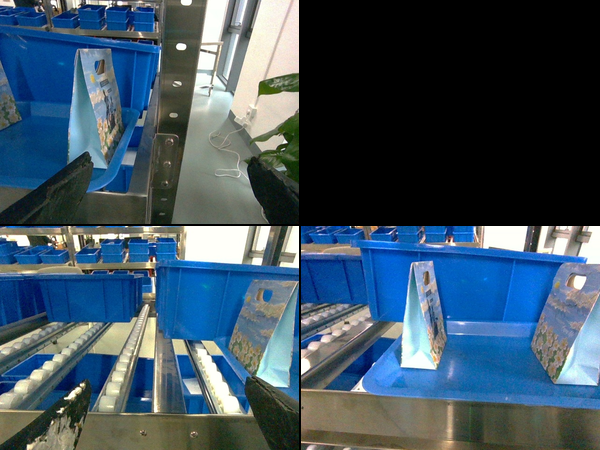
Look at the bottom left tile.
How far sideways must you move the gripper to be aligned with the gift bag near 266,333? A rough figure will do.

right 154 mm

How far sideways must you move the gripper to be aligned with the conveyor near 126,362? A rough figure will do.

left 67 mm

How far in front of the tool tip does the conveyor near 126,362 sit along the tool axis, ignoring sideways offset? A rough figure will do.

248 mm

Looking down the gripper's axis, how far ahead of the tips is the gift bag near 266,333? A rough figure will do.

166 mm

